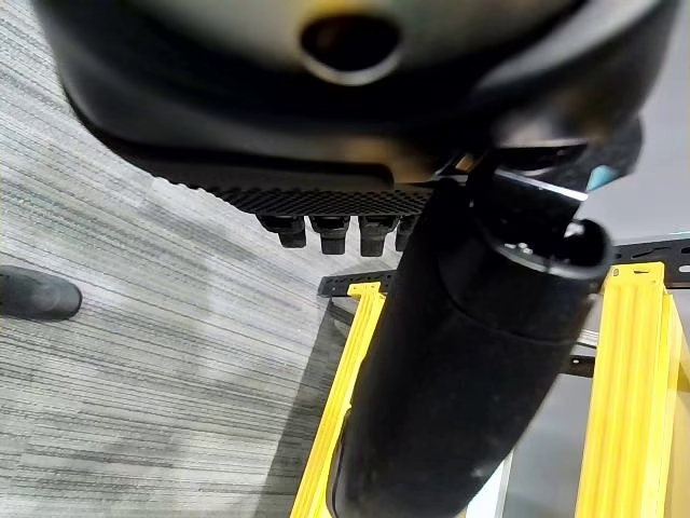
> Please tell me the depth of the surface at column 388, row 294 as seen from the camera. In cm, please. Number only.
7.9
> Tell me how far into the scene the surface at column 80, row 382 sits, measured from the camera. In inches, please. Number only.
19.4
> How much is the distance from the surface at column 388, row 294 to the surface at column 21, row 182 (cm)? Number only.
63.4
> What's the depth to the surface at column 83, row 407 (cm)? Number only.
49.4
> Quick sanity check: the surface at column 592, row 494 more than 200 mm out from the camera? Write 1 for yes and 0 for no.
1
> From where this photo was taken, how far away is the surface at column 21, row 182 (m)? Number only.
0.457
